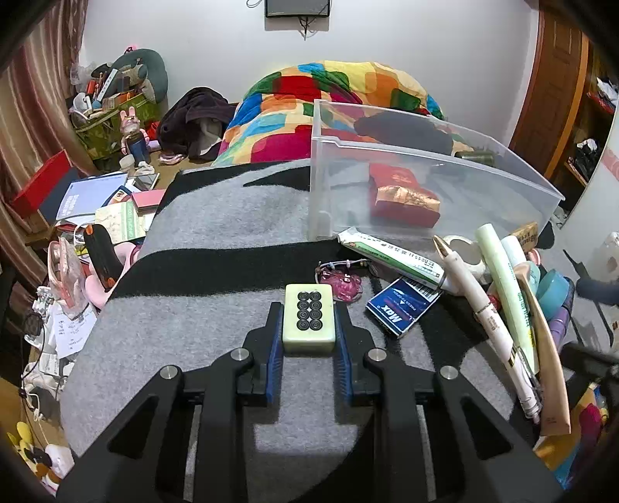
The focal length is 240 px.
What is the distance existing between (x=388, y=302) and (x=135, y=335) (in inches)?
5.87

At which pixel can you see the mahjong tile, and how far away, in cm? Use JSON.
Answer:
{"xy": [308, 316], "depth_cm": 11.0}

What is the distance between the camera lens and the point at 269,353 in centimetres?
8.0

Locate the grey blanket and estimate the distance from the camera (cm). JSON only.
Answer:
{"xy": [217, 224], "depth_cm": 17.5}

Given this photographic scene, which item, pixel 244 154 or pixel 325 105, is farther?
pixel 244 154

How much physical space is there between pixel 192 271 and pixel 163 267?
2.4 centimetres

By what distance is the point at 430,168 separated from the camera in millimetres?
131

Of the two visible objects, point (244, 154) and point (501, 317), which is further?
point (244, 154)

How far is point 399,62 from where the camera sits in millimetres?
1225

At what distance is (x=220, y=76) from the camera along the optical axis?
4.068 feet

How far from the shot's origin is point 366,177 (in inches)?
5.48

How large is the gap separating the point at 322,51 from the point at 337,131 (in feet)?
4.925

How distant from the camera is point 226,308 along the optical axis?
12.7 cm

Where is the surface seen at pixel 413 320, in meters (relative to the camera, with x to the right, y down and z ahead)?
(0.056, 0.038, 0.116)

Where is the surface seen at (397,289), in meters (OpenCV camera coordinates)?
(0.052, 0.024, 0.132)

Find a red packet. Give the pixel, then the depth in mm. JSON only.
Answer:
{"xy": [402, 197], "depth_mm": 151}

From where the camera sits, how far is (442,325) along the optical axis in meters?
0.121

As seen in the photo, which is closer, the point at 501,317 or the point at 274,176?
the point at 501,317

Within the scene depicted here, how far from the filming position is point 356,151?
0.126 metres

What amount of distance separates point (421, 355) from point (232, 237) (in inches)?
5.73
